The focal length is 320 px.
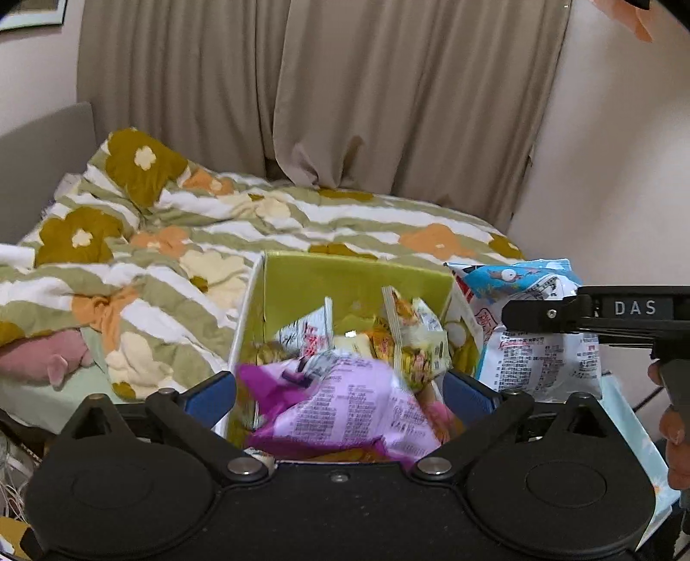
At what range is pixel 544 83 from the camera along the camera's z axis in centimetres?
102.3

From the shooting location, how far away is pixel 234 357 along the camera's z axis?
228 mm

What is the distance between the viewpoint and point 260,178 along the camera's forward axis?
1.251m

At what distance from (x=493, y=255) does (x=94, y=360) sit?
1.285 metres

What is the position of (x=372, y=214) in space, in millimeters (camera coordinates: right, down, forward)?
(113, -304, 1122)

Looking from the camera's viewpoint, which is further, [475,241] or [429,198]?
[429,198]

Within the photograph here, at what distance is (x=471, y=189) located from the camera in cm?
142.1

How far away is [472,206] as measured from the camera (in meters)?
1.482

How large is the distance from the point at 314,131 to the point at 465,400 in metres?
1.284

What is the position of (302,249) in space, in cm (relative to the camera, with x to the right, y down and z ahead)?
(-11.0, -14.6, 91.8)

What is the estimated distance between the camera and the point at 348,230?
3.456ft

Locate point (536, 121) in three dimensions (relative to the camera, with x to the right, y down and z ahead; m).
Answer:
(0.932, -0.848, 1.151)

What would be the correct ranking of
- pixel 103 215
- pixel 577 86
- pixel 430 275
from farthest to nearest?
pixel 577 86 > pixel 103 215 > pixel 430 275

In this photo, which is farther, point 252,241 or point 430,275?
point 252,241

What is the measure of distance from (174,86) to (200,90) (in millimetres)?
123

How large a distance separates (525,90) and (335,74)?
2.924ft

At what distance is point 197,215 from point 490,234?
3.786ft

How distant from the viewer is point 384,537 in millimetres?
42

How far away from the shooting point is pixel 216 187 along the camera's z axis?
1.028 m

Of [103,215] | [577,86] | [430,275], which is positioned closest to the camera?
[430,275]

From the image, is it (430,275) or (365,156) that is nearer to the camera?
(430,275)

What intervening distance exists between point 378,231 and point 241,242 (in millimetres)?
466

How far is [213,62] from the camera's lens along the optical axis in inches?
37.34
